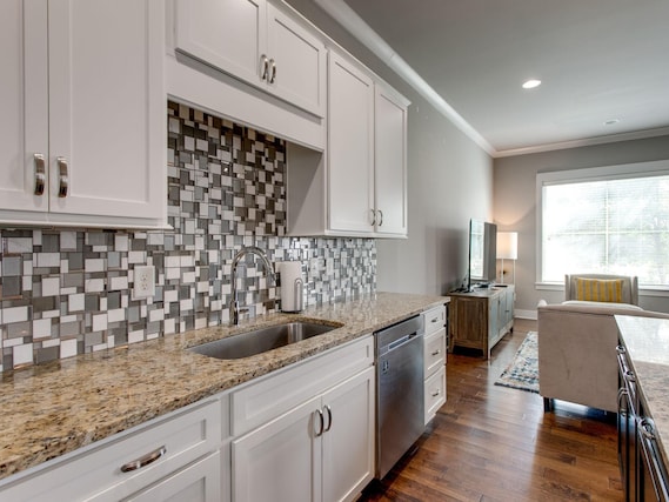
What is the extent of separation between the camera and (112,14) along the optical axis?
1.11 metres

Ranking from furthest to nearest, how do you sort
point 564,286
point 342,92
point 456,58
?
point 564,286 → point 456,58 → point 342,92

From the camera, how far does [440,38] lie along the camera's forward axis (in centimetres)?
293

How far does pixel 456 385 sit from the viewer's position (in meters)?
3.41

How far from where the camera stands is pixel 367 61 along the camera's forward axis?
3044 millimetres

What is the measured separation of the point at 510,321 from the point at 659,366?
4467 mm

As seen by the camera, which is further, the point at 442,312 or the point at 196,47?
the point at 442,312

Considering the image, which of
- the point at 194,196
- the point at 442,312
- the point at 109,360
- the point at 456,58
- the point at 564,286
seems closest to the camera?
the point at 109,360

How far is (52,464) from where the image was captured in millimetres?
739

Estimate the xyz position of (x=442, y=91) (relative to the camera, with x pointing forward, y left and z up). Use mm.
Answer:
(3946, -1146, 1693)

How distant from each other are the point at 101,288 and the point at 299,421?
2.86ft

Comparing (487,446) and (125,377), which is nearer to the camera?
(125,377)

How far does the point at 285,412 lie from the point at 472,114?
4.46m

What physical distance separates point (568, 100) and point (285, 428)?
4662 mm

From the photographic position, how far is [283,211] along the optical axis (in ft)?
7.07

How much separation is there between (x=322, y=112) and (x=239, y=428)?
61.3 inches

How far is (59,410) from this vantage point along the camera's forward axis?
86 centimetres

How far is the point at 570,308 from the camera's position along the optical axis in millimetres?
2692

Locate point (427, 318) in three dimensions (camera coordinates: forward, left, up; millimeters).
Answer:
(2388, -596, -431)

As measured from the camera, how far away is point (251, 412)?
1182 mm

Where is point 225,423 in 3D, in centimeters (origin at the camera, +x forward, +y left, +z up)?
(110, 32, -51)

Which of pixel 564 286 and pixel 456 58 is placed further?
pixel 564 286

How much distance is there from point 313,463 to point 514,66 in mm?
3604
